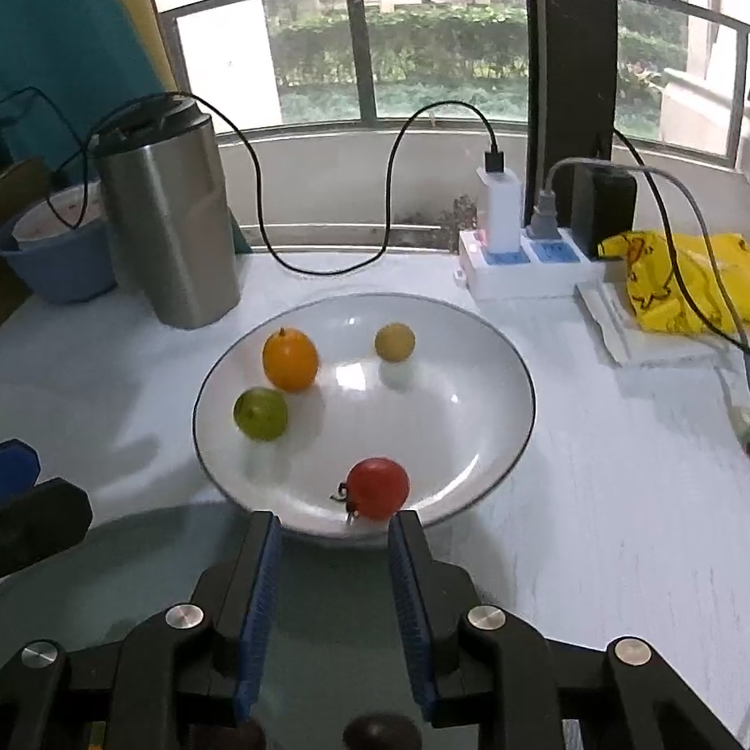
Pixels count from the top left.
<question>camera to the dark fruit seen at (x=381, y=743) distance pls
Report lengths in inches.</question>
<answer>around 5.1in</answer>
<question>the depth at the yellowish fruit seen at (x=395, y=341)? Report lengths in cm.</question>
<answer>around 28.8cm</answer>
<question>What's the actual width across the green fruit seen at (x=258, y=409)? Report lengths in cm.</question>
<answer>around 2.8cm</answer>
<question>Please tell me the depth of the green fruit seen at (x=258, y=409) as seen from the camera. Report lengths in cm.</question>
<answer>around 24.9cm</answer>
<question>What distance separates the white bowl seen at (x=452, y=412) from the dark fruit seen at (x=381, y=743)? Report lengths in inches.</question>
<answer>around 6.9in</answer>
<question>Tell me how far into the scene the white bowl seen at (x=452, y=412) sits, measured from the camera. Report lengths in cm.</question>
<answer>around 26.2cm</answer>
